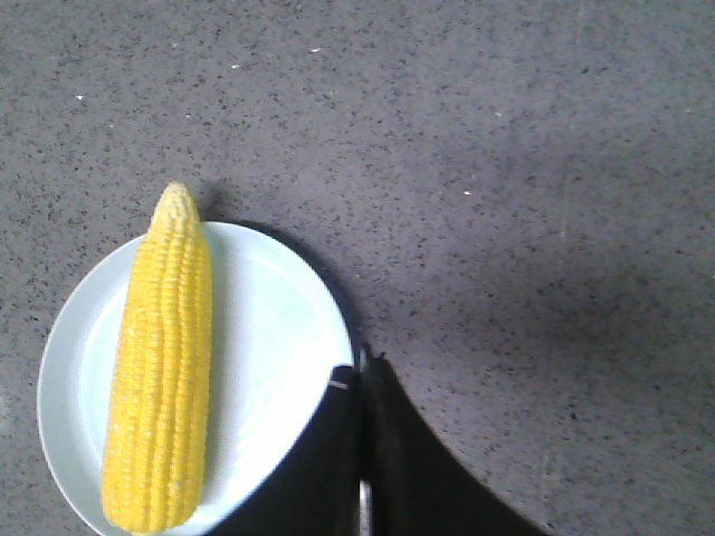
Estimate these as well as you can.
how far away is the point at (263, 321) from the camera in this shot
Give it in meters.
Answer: Approx. 0.314 meters.
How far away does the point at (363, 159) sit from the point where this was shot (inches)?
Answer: Approx. 12.9 inches.
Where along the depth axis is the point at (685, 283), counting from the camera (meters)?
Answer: Approx. 0.288 meters.
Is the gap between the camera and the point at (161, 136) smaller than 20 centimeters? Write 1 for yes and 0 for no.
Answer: 0
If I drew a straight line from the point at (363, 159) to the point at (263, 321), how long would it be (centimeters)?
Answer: Approx. 11.2 centimeters.
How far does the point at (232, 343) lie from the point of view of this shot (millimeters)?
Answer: Approx. 316 millimeters.
